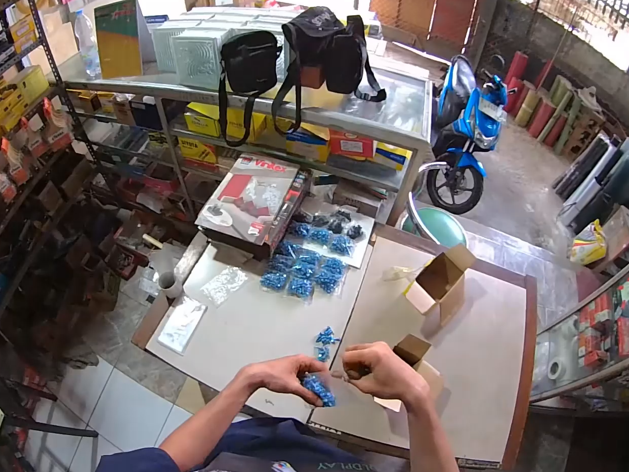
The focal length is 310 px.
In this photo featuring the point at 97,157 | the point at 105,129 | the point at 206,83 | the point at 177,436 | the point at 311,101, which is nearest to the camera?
the point at 177,436

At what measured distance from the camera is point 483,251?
6.136 ft

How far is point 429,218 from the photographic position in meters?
1.642

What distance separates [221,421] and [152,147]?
5.378 feet

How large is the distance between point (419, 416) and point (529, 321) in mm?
789

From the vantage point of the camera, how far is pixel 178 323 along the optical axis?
78.0 centimetres

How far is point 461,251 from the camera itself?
3.006ft

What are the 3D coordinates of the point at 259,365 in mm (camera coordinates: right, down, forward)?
(-85, 204, 456)

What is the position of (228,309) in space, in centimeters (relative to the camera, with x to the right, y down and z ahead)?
(-23.5, 20.5, 82.6)

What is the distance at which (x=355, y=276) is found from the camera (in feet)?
3.011

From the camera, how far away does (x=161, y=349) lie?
73.0cm

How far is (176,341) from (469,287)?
2.955 feet

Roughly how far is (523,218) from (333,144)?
7.902ft

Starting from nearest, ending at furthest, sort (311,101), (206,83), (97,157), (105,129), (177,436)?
1. (177,436)
2. (206,83)
3. (311,101)
4. (97,157)
5. (105,129)

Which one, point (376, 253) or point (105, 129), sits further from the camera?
point (105, 129)

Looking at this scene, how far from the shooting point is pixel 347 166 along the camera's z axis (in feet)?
3.687

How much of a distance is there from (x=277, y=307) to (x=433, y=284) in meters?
0.465

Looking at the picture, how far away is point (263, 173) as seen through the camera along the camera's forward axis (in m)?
0.978

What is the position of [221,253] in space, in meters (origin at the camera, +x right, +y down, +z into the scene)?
(-0.278, 0.055, 0.911)

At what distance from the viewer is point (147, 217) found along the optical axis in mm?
1683

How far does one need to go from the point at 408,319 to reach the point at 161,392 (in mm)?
1279

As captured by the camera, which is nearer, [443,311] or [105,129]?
[443,311]

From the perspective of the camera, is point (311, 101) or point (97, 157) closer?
point (311, 101)
